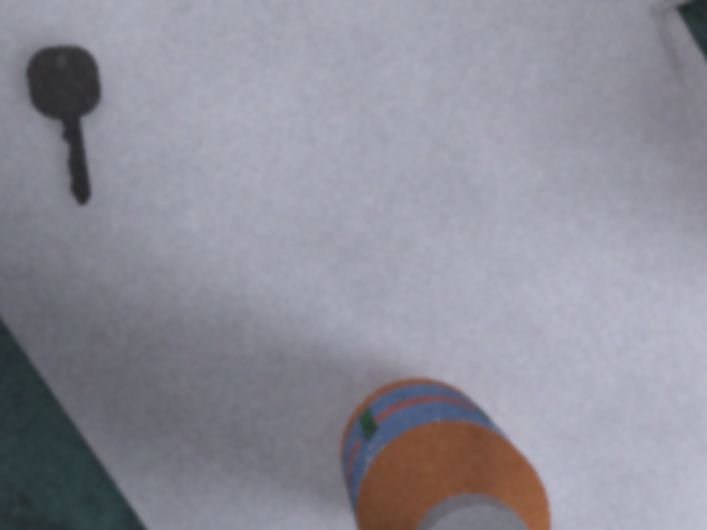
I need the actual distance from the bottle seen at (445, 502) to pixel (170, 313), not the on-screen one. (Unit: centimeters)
Best guess: 15.1 cm.
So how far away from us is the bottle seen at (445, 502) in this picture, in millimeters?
The bottle seen at (445, 502) sits about 343 mm away.
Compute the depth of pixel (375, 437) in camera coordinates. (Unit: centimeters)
Estimated at 40.6 cm.
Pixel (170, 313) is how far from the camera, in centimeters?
I'd say 46.3 cm.
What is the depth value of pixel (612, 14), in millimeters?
Pixel (612, 14) sits about 466 mm away.
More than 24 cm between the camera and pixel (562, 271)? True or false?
True
